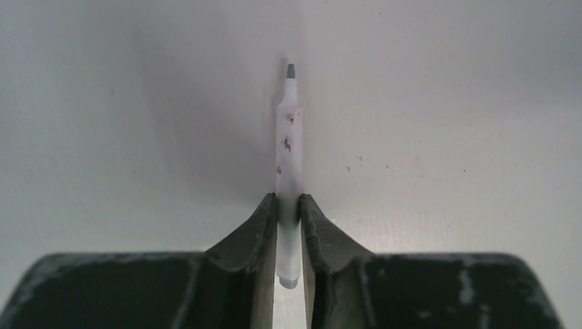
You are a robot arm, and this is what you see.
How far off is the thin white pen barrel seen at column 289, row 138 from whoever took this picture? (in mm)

142 mm.

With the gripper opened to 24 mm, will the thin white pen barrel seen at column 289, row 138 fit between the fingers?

Yes.

